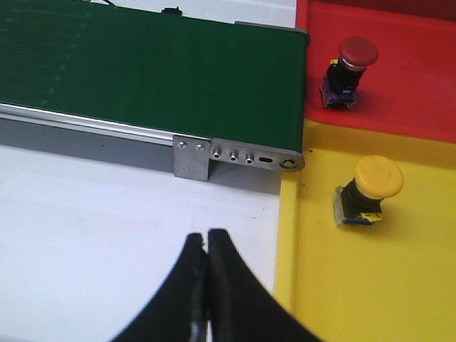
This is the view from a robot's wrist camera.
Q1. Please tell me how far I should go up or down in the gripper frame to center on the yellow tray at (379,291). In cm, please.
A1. down: 15.9

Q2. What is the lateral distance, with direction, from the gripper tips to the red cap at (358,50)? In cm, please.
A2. right: 14.6

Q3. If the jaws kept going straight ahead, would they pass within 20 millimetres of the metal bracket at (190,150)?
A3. no

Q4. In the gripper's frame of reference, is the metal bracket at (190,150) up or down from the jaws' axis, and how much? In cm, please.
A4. down: 5.1

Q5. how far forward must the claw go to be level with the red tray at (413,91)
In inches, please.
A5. 14.5

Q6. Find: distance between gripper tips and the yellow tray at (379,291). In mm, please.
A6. 283

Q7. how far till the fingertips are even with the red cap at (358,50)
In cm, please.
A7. 30.5

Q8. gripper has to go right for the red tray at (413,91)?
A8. yes

